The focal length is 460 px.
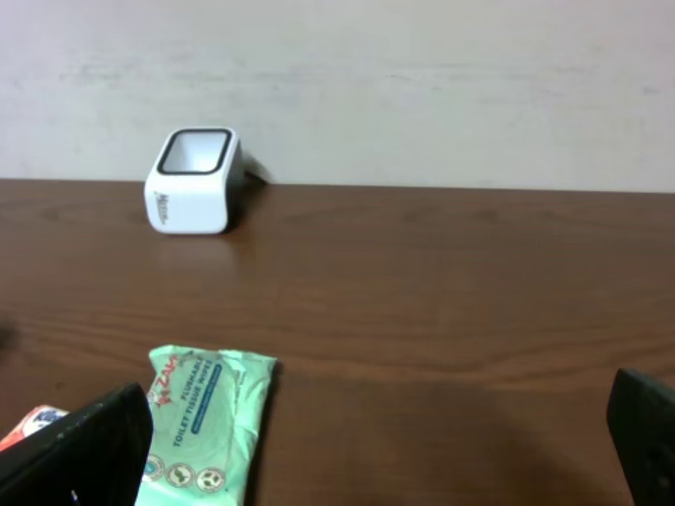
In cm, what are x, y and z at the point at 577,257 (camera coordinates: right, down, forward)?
(23.8, 0.5, 43.5)

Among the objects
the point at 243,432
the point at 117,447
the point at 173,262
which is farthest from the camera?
the point at 173,262

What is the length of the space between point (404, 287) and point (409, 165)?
0.235 m

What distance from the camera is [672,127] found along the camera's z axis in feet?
1.698

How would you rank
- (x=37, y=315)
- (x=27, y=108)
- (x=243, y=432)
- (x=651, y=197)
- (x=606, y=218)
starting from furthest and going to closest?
(x=27, y=108), (x=651, y=197), (x=606, y=218), (x=37, y=315), (x=243, y=432)

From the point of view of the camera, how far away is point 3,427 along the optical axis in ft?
0.996

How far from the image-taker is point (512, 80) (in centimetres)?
52.0

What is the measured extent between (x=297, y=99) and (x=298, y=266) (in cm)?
23.7

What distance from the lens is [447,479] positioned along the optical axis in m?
0.249

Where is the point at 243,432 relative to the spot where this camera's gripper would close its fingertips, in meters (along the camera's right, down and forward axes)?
(-0.059, 0.066, 0.166)

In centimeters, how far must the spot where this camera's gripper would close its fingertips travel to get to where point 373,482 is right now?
18.4

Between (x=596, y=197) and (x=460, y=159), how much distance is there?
179mm

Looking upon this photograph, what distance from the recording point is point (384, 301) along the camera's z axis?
1.290 feet

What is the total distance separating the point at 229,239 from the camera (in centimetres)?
50.3

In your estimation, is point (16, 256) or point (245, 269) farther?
point (16, 256)

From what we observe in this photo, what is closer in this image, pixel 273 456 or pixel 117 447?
pixel 117 447

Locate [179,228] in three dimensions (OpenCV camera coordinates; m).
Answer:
(-0.171, -0.027, 0.509)

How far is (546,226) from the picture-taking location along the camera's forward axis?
1.612 feet

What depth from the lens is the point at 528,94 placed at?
0.524m

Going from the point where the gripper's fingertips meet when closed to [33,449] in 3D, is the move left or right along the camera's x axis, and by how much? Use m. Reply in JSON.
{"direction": "left", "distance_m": 0.053}

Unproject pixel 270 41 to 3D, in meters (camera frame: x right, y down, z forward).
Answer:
(-0.077, -0.249, 0.539)

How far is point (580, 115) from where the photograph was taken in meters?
0.527

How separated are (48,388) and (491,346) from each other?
317mm

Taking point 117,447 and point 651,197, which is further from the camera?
point 651,197

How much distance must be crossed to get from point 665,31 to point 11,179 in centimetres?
86.4

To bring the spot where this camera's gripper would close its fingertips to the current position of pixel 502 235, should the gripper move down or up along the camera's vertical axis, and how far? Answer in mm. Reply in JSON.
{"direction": "up", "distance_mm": 53}

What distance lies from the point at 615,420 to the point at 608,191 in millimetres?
572
